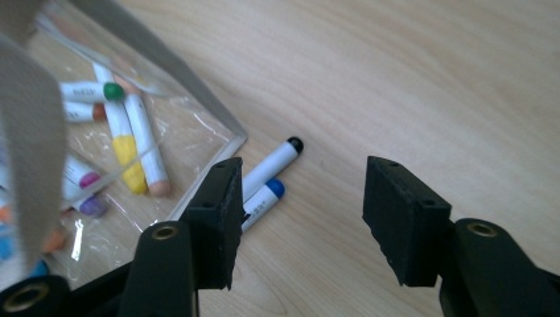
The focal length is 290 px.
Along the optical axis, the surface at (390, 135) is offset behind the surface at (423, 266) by 6.0in.
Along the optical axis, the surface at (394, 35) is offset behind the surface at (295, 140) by 1.3in.
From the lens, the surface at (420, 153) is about 8.7in away.
